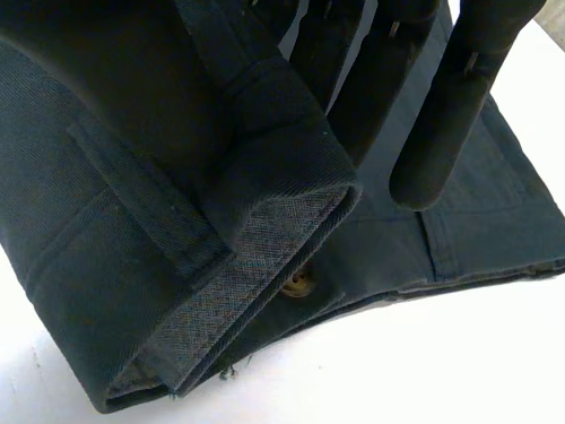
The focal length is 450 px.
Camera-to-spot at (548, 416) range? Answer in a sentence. The depth is 22.9cm.
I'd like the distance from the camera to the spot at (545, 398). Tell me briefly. About 23.4cm from the camera.
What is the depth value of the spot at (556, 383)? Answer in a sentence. The camera is 24.1cm from the spot at (556, 383).
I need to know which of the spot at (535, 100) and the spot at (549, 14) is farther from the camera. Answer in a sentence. That's the spot at (549, 14).
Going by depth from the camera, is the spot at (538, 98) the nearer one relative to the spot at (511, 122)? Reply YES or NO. NO
